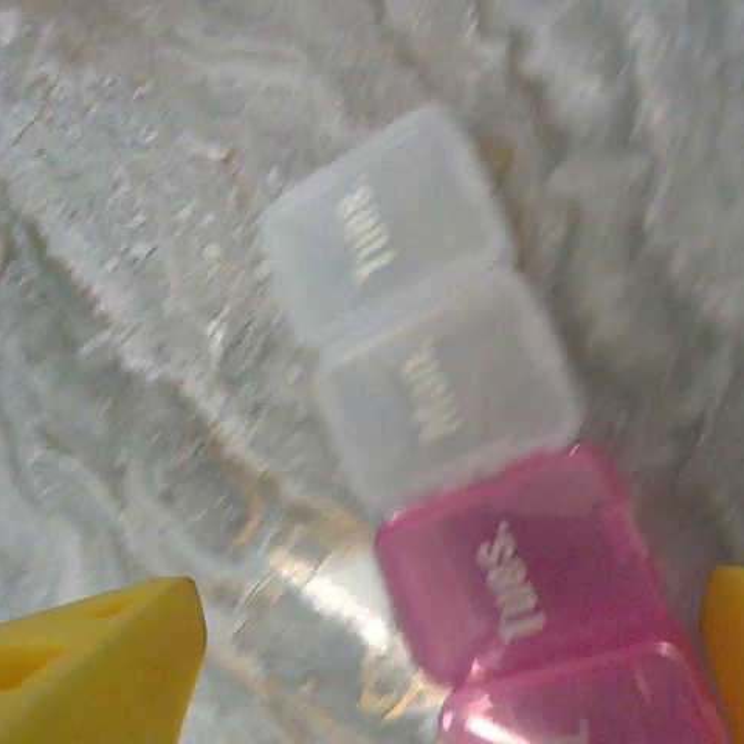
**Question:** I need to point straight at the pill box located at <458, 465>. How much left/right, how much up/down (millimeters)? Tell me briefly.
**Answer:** Move 1 millimetre right and 15 millimetres up.

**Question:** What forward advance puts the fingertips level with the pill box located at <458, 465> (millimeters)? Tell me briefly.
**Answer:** 16 millimetres more.

